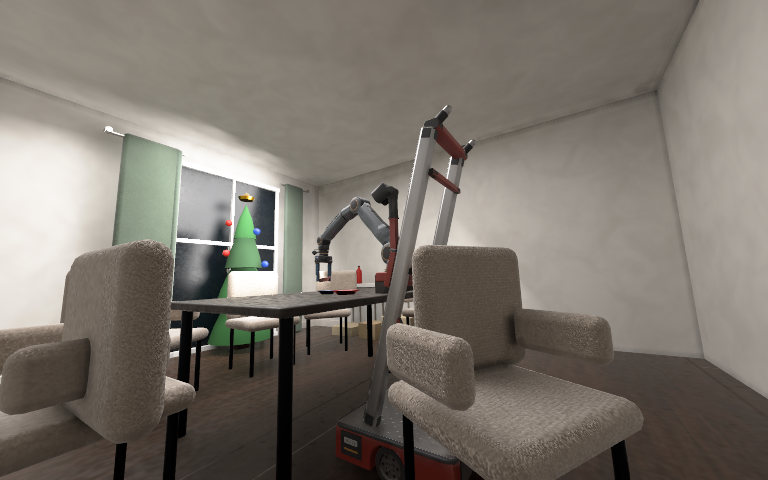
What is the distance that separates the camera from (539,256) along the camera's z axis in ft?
11.555

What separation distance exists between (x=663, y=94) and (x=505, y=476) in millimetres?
4050

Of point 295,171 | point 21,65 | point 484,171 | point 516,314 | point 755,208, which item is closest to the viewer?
point 516,314

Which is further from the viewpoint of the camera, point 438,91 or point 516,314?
point 438,91

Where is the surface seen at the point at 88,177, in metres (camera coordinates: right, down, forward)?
(-3.168, -0.670, 3.007)

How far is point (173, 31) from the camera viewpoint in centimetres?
217.8

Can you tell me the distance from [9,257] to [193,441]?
106.64 inches

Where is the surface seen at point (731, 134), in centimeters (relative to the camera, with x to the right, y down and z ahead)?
(232.0, -70.4, 187.3)

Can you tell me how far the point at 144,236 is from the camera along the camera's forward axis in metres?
3.086

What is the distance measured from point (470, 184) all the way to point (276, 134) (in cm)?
278.6

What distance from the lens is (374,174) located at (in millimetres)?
5092

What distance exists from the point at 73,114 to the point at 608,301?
6.106 m

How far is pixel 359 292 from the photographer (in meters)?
2.175

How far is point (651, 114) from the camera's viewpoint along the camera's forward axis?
3.065 meters

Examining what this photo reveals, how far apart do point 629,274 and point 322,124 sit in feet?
12.870

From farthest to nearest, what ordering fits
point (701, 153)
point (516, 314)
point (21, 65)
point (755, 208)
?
point (21, 65) > point (701, 153) > point (755, 208) > point (516, 314)

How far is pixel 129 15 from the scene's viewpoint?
2039mm

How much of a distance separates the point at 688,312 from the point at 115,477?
4.431 m

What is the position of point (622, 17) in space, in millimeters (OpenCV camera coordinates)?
(1850, -1725, 2176)

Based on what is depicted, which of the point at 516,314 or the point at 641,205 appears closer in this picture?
the point at 516,314

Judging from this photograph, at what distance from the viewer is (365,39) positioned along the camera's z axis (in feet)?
7.560

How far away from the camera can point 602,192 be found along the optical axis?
323.5 centimetres

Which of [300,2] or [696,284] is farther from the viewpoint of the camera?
[696,284]
